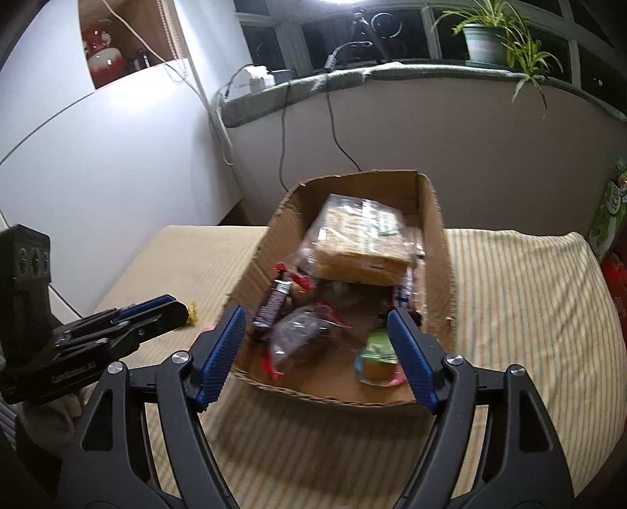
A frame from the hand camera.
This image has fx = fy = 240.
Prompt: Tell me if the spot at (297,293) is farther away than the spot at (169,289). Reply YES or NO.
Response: NO

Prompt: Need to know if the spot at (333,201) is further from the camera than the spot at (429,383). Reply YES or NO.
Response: YES

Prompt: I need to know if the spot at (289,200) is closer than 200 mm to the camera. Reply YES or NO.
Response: NO

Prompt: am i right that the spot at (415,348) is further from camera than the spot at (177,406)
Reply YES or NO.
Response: YES

